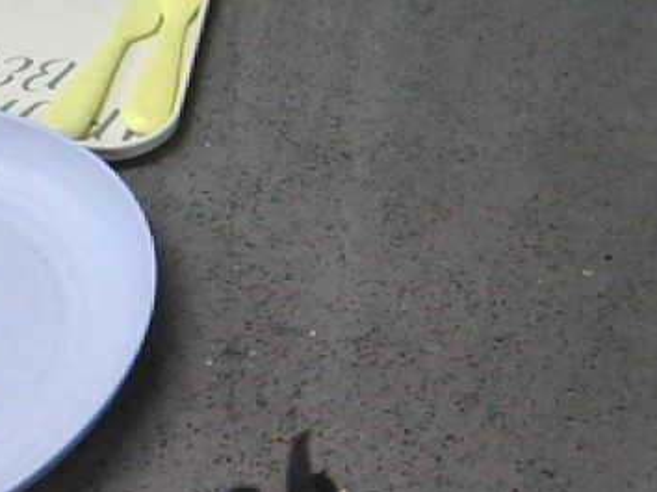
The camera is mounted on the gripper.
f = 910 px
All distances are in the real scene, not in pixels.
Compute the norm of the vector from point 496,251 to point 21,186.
Approximately 20.3 cm.
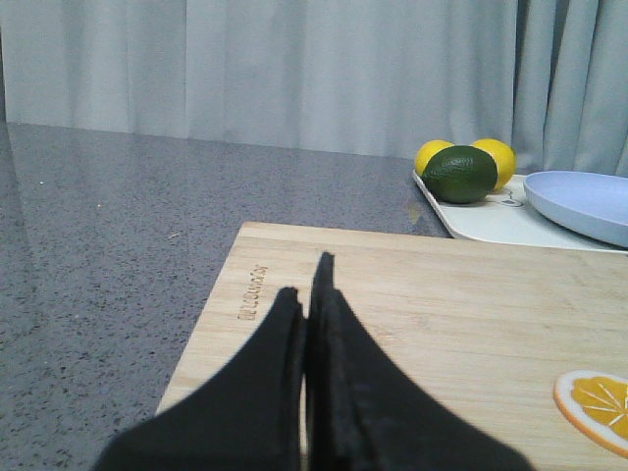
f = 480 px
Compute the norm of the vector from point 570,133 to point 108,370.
Approximately 76.0 cm.
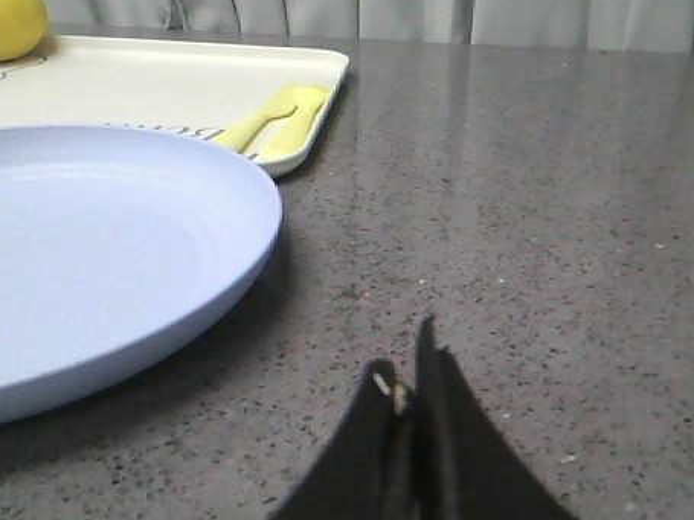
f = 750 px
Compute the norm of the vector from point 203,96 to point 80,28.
Approximately 28.6 cm.
